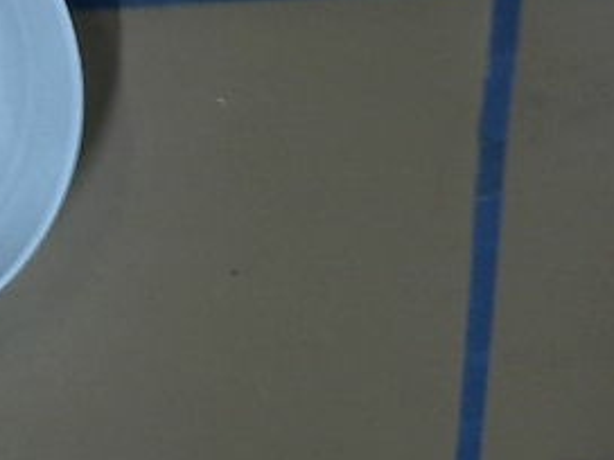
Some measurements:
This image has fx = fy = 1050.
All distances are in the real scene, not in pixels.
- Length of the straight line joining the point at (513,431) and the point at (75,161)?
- 20.9 cm
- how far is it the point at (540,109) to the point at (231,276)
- 12.5 cm
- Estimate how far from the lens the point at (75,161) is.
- 35.4 cm
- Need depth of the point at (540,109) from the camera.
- 38.3 cm
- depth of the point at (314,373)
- 41.8 cm
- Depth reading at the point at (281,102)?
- 36.6 cm
